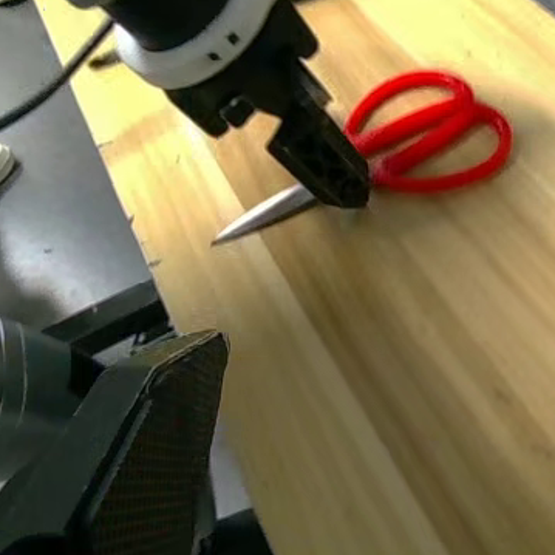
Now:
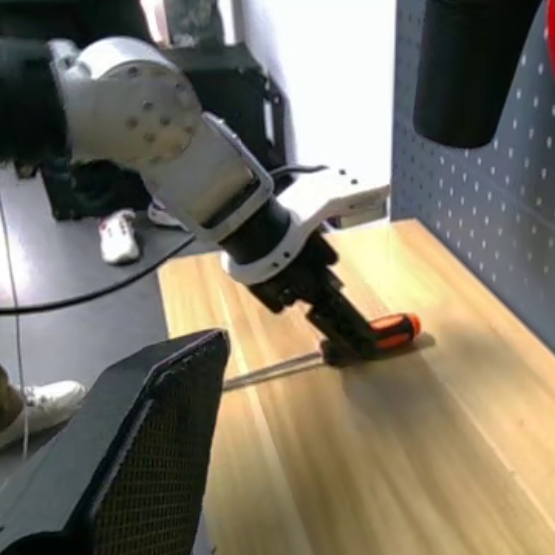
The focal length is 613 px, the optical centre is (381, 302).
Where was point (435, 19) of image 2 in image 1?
out of view
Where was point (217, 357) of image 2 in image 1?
on the gripper
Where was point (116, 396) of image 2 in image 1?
on the gripper
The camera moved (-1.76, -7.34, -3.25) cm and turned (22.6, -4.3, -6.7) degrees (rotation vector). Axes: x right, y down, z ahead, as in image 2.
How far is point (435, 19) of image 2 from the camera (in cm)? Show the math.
Same point in image 1: out of view, so can't triangulate
Depth ≈ 37.4 cm
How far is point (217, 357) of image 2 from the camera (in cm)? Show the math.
Same point in image 1: it moves with the camera, so can't triangulate
Depth ≈ 9.6 cm
